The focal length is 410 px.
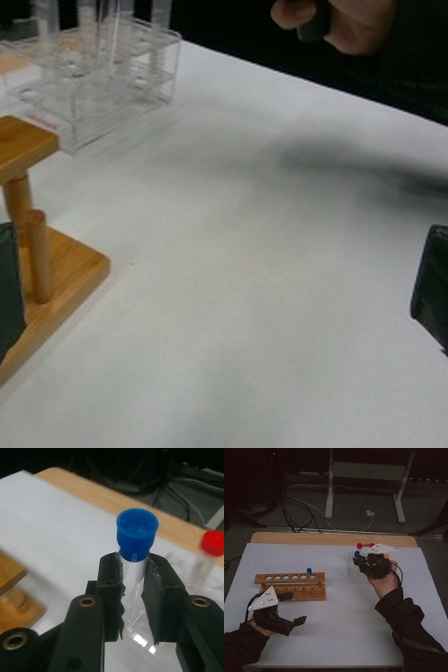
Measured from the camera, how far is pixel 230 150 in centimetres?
39.1

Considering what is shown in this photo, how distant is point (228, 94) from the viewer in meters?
0.491

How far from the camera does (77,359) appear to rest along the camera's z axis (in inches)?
7.87

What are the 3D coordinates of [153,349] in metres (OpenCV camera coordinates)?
(-0.038, 0.067, 0.213)

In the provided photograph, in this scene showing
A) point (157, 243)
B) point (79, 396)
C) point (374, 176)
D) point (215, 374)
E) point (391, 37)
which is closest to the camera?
point (79, 396)

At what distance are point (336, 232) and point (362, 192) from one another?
7.1 centimetres

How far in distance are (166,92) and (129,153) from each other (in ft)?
0.464

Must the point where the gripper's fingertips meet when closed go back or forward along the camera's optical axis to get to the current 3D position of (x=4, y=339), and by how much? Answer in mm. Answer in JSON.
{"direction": "back", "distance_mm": 37}

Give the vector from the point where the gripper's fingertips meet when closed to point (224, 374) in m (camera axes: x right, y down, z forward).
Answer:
(0.003, 0.071, 0.098)

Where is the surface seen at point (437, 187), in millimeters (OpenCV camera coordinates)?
(200, -34, 406)

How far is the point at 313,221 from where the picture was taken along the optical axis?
0.329 m

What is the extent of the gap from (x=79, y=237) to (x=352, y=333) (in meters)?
0.182

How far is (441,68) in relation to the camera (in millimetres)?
307

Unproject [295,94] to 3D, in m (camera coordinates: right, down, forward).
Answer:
(0.090, -0.166, 0.530)

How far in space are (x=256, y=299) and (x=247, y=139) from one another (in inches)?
8.14

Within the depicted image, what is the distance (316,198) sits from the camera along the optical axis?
354 mm

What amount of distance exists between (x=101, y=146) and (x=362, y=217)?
0.232 m

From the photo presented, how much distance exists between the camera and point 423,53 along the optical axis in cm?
30.2

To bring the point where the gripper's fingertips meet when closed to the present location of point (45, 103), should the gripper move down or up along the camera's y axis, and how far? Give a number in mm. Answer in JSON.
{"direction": "up", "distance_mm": 110}

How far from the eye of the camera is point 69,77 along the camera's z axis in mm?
294

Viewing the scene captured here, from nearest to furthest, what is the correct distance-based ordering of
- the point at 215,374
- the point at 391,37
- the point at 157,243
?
1. the point at 215,374
2. the point at 157,243
3. the point at 391,37

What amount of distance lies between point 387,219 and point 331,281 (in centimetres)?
10.1

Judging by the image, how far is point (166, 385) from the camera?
20.0 centimetres

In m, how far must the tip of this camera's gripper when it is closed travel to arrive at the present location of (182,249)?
0.164

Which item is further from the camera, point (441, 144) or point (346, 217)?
point (441, 144)

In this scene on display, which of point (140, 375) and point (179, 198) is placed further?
point (179, 198)

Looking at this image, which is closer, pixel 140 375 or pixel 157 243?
pixel 140 375
